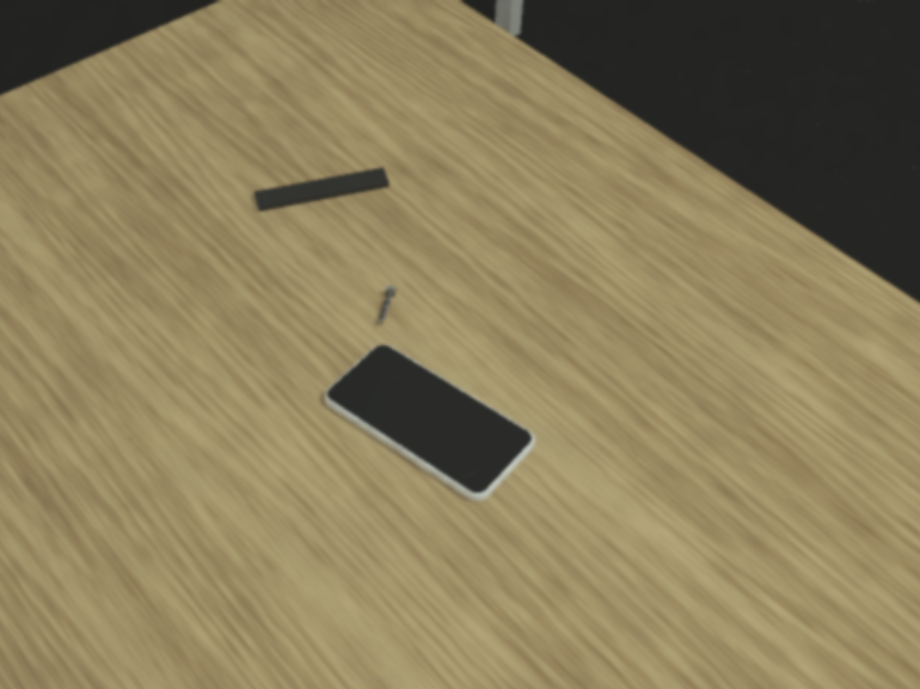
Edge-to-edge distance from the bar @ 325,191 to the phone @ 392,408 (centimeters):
18
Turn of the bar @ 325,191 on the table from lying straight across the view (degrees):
17
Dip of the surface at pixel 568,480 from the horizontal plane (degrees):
0
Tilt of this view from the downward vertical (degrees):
42
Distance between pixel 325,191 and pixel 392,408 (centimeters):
25
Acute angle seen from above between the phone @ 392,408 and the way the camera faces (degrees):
54
